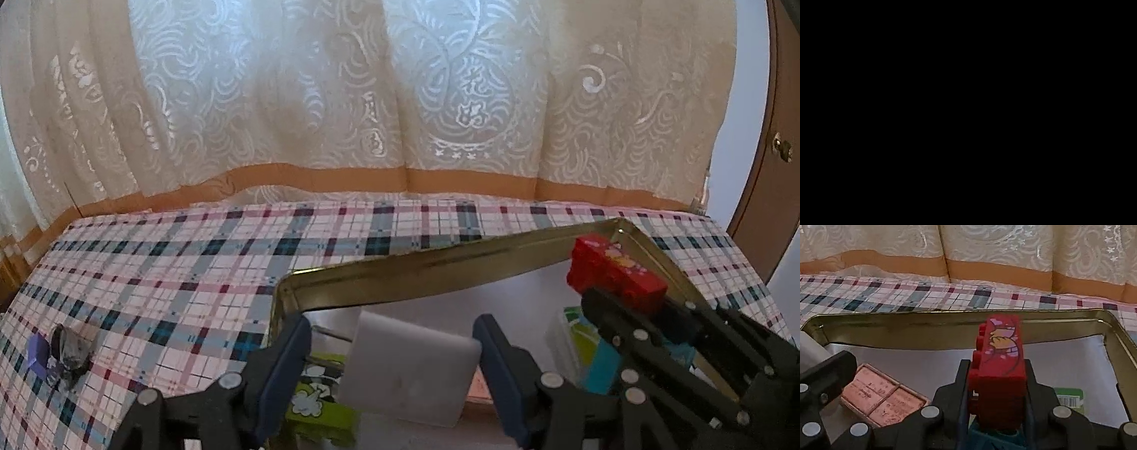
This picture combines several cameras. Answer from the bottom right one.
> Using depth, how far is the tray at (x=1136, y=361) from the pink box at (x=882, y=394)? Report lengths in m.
0.192
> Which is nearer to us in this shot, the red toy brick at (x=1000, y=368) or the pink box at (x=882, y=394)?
red toy brick
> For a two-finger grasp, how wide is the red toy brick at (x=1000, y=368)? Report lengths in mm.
24
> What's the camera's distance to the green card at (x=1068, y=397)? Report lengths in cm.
14.3
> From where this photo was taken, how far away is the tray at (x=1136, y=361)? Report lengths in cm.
15.2
